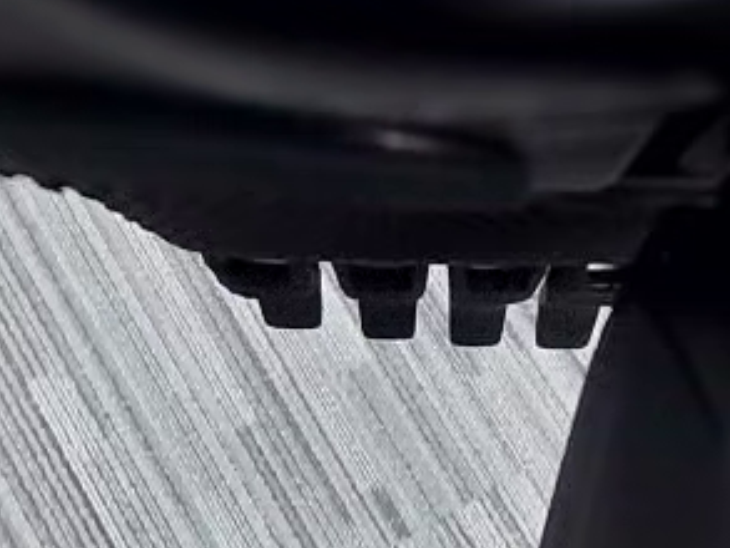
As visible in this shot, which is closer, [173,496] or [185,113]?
[185,113]

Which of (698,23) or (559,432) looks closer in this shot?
(698,23)

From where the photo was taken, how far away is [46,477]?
569 mm

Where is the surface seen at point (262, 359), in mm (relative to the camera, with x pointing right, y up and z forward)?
(-85, -73, 630)

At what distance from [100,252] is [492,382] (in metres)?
0.34

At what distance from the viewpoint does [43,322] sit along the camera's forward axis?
2.036ft

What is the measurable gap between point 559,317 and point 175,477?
0.52 metres

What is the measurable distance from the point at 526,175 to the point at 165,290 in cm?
62.0

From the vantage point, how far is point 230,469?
0.59 meters

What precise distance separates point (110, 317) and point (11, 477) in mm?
144

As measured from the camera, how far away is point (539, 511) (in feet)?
1.97

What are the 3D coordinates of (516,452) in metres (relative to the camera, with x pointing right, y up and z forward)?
(0.132, -0.153, 0.621)

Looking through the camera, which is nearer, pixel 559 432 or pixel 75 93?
pixel 75 93

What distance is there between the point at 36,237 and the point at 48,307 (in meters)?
0.06

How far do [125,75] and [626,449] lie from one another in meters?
0.04

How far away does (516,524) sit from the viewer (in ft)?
1.95

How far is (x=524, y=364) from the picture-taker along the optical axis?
0.66 meters

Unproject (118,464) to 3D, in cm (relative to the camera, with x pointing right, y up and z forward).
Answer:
(-19.0, -14.8, 57.9)

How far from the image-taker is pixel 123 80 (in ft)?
0.16

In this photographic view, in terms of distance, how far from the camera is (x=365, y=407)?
24.52 inches

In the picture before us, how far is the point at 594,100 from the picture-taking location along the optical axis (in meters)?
0.04
